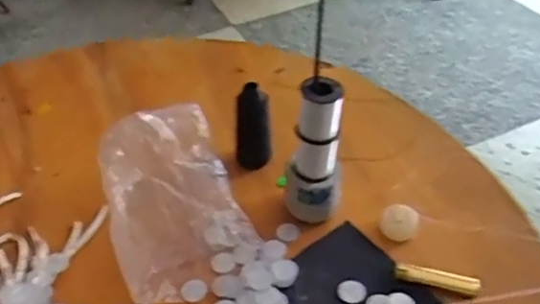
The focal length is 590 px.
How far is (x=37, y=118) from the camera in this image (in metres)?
0.823

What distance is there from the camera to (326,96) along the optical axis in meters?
0.578

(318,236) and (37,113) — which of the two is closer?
(318,236)

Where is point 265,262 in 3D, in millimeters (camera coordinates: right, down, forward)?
(-5, 116, 634)

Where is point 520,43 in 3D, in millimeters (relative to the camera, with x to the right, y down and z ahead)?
(856, -372, 2045)

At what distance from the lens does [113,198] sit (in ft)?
2.102

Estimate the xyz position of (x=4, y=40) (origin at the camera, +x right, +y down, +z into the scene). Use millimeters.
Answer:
(-977, -408, 2121)

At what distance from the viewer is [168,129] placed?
0.707 meters

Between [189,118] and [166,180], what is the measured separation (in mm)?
82

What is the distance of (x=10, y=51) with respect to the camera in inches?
82.53

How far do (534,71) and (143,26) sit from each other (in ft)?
4.624

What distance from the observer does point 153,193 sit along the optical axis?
0.635 m

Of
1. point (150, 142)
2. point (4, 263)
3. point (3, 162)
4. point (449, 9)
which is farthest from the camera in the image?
point (449, 9)

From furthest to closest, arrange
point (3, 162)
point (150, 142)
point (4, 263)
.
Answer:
point (3, 162), point (150, 142), point (4, 263)

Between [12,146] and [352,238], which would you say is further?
[12,146]

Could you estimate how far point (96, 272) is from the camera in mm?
632

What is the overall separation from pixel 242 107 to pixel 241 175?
0.307ft

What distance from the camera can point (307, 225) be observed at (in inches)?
26.76

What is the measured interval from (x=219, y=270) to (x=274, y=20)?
1.673 metres

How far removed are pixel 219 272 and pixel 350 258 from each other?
0.458 feet

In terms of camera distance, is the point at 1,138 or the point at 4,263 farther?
the point at 1,138

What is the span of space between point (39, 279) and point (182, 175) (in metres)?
0.189

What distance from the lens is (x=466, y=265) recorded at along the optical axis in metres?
0.620
